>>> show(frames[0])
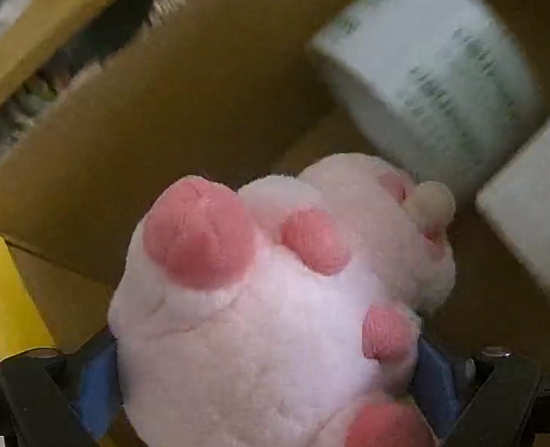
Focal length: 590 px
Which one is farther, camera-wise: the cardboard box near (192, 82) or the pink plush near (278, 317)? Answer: The cardboard box
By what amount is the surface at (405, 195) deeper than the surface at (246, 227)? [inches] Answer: 1.5 in
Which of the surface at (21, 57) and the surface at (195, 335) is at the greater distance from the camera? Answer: The surface at (21, 57)
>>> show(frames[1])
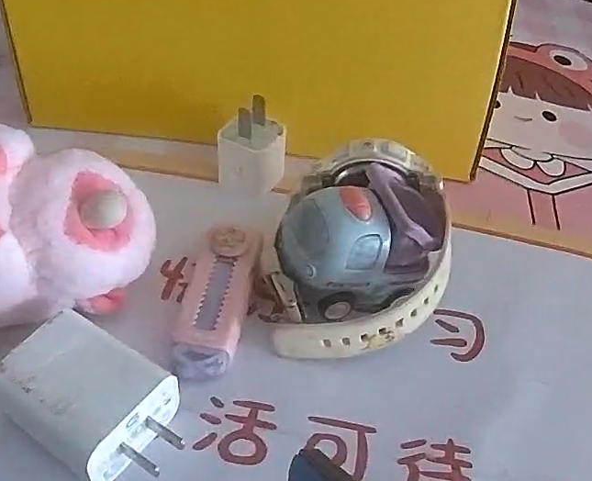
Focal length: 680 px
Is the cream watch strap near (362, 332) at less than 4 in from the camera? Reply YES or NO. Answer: NO
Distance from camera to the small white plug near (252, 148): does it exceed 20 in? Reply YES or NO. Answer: NO
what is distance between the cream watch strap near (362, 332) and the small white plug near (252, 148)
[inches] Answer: 4.2 in
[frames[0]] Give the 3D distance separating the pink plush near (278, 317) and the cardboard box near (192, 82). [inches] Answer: 4.2 in
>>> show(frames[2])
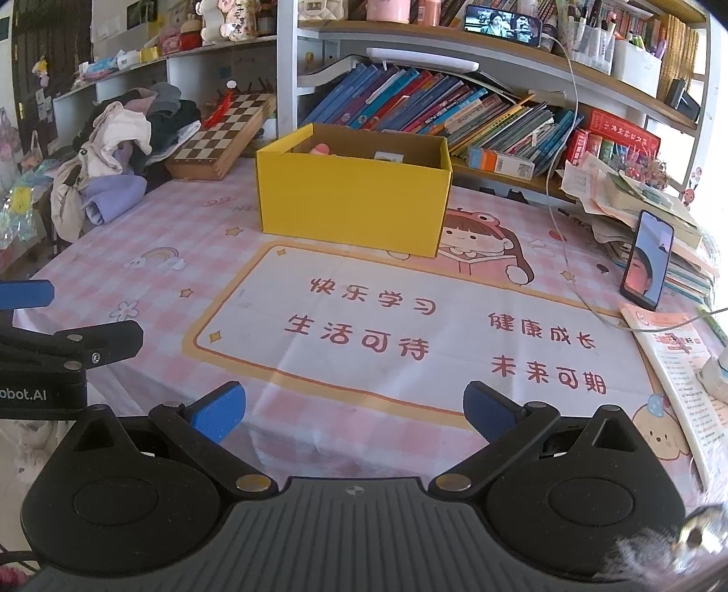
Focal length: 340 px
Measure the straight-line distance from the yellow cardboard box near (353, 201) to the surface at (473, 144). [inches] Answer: 17.5 in
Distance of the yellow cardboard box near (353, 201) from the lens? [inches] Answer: 15.5 in
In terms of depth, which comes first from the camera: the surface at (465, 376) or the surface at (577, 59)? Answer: The surface at (465, 376)
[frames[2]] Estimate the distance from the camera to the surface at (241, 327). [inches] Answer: 12.4 in
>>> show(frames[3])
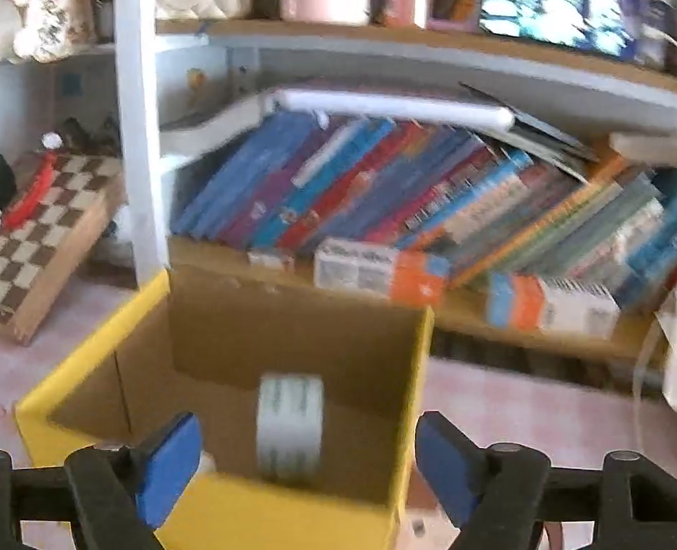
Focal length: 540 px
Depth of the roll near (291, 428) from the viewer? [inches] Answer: 14.1 in
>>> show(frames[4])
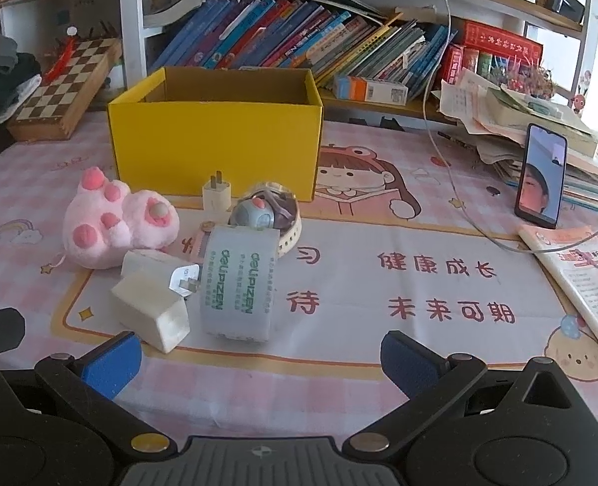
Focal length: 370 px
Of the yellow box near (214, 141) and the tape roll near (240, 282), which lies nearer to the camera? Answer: The tape roll
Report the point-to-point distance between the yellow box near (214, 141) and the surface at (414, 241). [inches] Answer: 9.6 in
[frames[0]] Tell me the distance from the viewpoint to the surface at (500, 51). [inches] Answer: 6.5 in
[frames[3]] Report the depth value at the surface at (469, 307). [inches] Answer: 23.1 in
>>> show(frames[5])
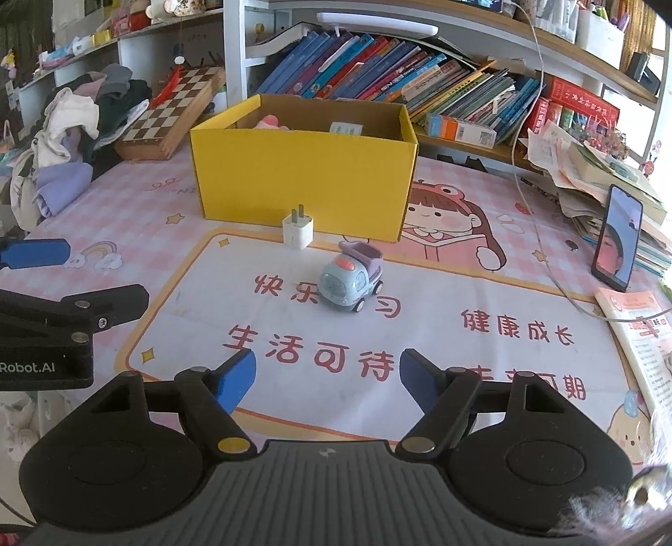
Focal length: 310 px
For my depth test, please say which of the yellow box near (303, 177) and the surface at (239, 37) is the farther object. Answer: The surface at (239, 37)
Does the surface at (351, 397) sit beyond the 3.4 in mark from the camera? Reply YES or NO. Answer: YES
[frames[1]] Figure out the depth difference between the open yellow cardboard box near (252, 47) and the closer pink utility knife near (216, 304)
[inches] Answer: 1.9 in
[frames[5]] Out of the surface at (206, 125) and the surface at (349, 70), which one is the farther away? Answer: The surface at (349, 70)
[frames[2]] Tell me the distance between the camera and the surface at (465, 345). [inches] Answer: 12.2 in
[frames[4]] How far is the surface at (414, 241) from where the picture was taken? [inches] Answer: 15.7 in
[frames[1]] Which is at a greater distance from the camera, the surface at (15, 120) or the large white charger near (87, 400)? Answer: The surface at (15, 120)
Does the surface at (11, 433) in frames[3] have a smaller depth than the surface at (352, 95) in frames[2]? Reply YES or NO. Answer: YES
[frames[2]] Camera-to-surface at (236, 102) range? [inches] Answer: 27.0 in
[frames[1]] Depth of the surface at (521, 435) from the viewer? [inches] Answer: 9.5 in
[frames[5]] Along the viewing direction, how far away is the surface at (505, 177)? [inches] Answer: 21.2 in
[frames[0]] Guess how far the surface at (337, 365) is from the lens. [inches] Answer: 4.6 in
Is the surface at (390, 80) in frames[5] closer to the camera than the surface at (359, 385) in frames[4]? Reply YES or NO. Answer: NO
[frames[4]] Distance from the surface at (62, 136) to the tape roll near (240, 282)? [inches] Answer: 21.3 in
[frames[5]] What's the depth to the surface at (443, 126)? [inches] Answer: 21.0 in
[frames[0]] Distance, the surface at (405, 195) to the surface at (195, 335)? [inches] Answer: 2.8 in
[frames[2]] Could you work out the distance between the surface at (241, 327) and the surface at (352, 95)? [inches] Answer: 24.4 in
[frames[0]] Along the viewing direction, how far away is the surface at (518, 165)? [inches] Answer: 5.9 in
